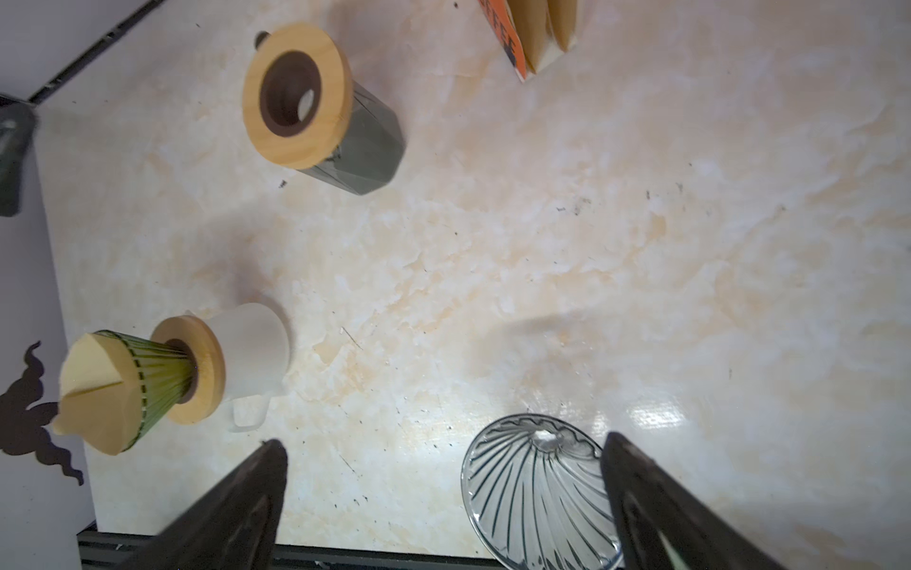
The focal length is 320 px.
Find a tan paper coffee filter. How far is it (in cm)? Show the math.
Position in the image: (128, 376)
Endpoints: (108, 453), (136, 337)
Size in the image = √((136 − 108)² + (453 − 337)²) = 119 px
True size ≈ 9.2 cm
Depth = focal length × true size ÷ size in the image = 320 × 9.2 ÷ 119 = 24.7 cm
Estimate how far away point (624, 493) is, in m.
0.083
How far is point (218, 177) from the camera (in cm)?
42.4
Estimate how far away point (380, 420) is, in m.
0.352
